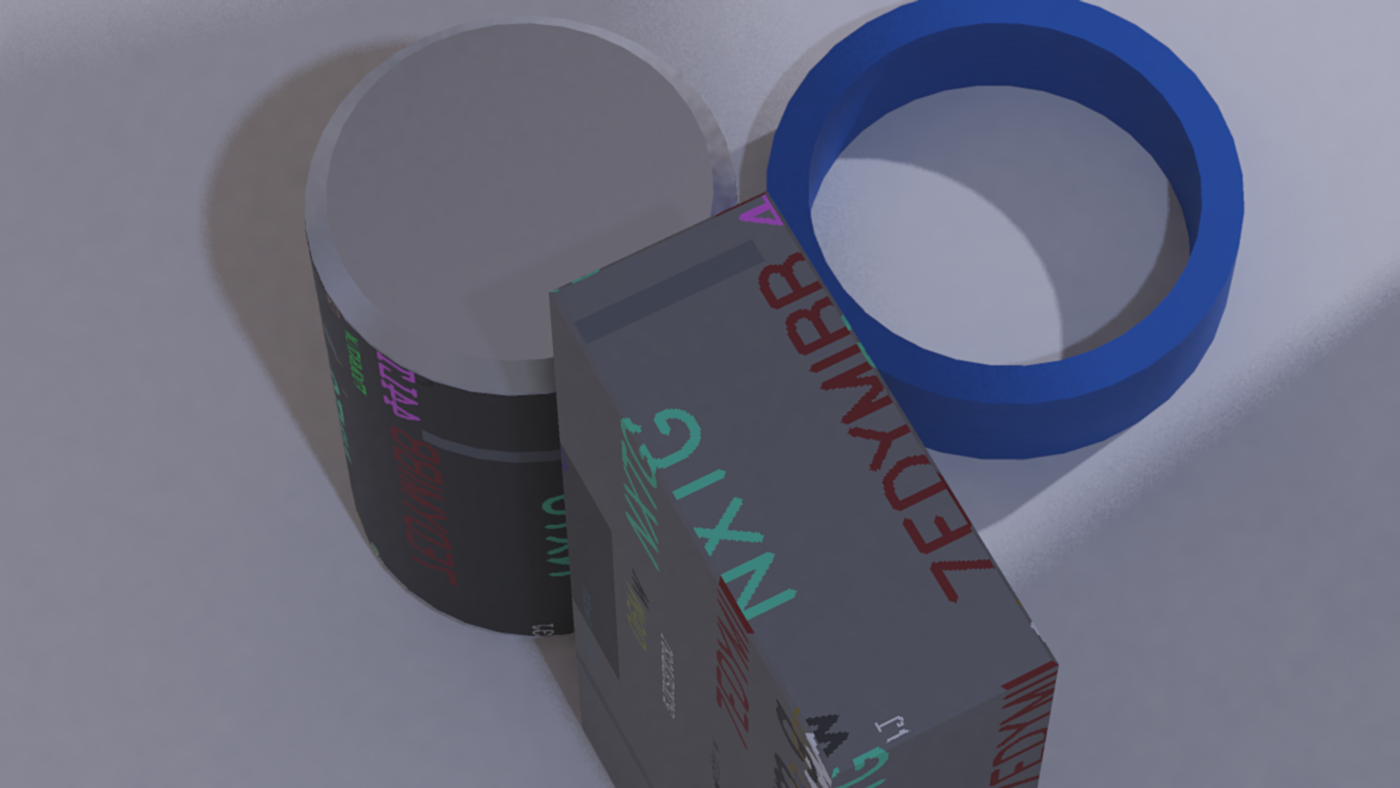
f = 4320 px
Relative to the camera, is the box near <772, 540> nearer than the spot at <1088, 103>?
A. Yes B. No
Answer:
A.
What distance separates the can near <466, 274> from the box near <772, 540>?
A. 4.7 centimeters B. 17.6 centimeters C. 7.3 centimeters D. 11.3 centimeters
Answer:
D.
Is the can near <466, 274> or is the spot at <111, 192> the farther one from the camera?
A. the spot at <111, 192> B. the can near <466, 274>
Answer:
A.
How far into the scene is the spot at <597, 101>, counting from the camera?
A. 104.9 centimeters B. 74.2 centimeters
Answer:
B.
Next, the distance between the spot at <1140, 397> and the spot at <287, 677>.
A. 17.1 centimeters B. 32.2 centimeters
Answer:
A.
